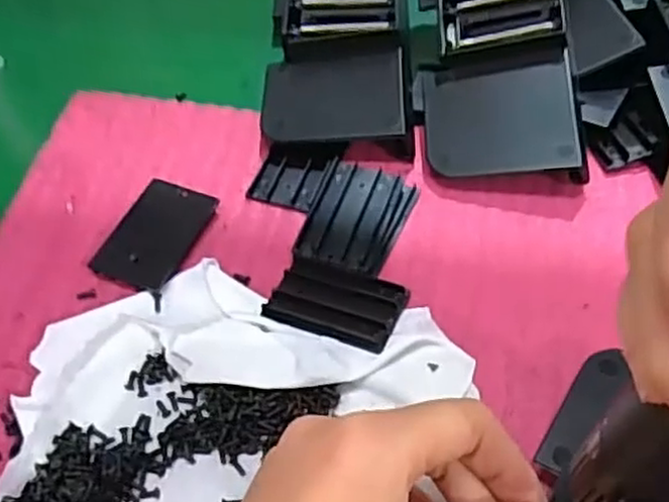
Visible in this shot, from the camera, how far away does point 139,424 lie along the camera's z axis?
0.298 m

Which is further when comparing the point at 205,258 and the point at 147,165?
the point at 147,165

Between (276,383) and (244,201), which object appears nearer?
(276,383)

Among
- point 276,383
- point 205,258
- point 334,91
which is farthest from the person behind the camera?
point 334,91

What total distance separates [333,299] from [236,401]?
0.198 feet

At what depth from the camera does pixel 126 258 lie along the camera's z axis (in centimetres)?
34.2

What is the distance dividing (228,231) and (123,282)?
51 mm

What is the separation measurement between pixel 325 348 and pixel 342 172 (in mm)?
96

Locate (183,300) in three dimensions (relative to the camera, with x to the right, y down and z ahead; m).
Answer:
(-0.065, 0.022, 0.331)

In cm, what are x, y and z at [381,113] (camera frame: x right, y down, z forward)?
(2.3, -6.4, 36.5)

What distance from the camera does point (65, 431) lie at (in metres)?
0.297

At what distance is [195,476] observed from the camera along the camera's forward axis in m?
0.284

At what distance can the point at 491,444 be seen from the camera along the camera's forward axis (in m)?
0.225

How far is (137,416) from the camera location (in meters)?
0.301

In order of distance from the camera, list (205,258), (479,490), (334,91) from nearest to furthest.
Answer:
(479,490)
(205,258)
(334,91)

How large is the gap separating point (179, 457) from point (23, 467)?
5.7 cm

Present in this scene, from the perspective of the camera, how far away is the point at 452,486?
234 mm

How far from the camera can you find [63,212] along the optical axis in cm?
36.8

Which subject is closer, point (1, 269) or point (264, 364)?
point (264, 364)

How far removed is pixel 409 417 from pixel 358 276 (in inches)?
4.89

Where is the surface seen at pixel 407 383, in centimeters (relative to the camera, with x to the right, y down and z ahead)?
(3.0, 5.4, 29.6)

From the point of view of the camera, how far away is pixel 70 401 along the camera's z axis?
30.1cm
